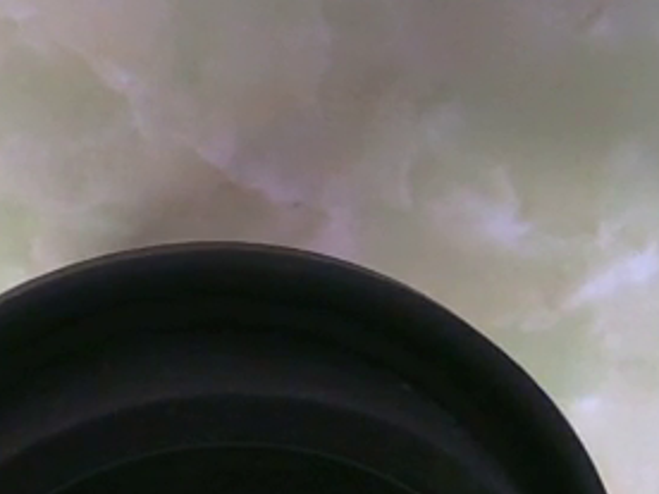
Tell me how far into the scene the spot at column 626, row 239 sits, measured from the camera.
Close to 21.3 centimetres.

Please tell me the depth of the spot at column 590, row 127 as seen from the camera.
It's about 20.8 centimetres away.

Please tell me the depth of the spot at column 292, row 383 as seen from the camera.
8.2 centimetres from the camera.

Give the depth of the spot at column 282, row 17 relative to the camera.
19.3 centimetres or so.

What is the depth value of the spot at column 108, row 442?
About 7.6 centimetres from the camera.

